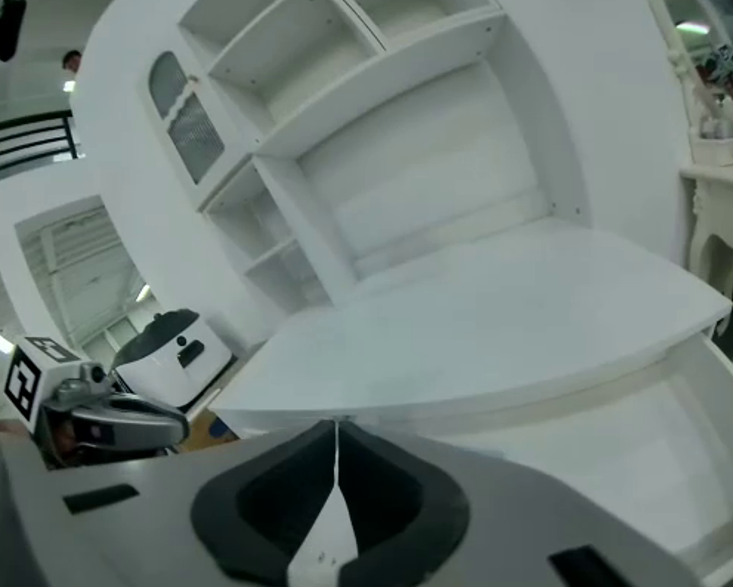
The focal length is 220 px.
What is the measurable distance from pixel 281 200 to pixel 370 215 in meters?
0.32

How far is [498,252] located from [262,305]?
0.76 m

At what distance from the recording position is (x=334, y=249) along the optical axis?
2.480 ft

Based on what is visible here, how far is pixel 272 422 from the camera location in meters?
0.38

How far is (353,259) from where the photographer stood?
849mm

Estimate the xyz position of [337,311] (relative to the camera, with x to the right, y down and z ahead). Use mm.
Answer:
(-86, 53, 666)

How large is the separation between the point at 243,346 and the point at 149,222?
3.431ft

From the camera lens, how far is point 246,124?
507 mm

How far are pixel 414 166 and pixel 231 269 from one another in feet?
3.15

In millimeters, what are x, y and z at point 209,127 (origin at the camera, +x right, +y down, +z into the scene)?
(-439, -500, 478)

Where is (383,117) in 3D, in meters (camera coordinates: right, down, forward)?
(0.067, -0.553, 0.615)

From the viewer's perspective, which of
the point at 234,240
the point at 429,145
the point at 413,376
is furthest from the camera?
the point at 234,240

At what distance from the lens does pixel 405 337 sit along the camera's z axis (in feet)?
1.29

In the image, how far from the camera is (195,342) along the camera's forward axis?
0.93 metres

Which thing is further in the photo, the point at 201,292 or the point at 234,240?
the point at 201,292

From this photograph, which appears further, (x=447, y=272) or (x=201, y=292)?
(x=201, y=292)

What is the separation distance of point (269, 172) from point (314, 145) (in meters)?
0.23

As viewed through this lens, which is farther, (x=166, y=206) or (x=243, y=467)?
(x=166, y=206)

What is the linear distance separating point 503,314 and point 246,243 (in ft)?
2.63

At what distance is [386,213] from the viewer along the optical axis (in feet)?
2.46

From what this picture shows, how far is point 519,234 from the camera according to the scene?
0.57 metres

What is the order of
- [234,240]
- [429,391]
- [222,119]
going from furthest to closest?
1. [234,240]
2. [222,119]
3. [429,391]

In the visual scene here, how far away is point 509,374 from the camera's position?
0.23m
